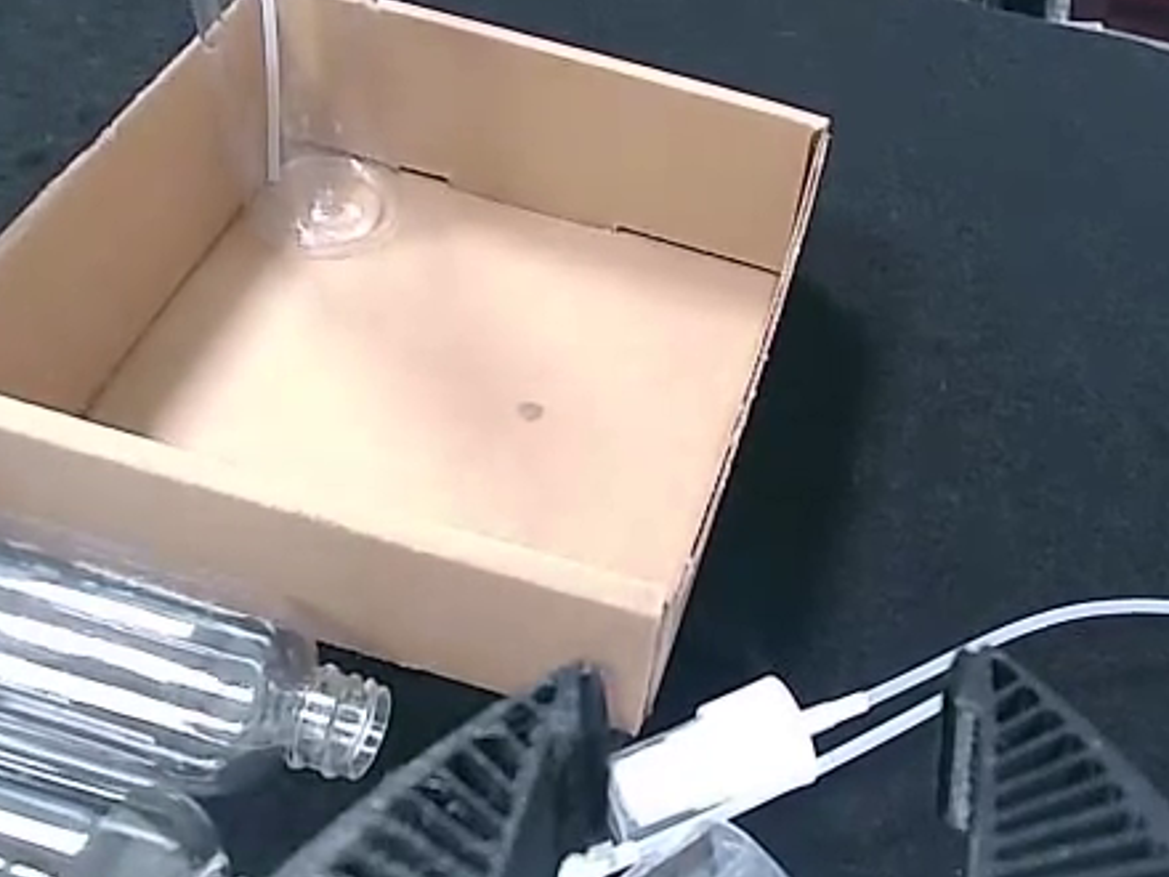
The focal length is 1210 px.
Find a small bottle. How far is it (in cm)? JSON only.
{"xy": [320, 203], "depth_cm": 31.9}
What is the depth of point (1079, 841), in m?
0.101
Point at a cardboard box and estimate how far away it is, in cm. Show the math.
Position in the image: (450, 437)
Edges: (32, 204), (740, 432)
Span in pixels = √((740 - 32)² + (432 - 204)²) = 744 px
True span ≈ 15.8 cm
Depth = focal length × true span / span in pixels = 1210 × 15.8 / 744 = 25.7 cm
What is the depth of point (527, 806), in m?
0.109
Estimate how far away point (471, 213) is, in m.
0.324
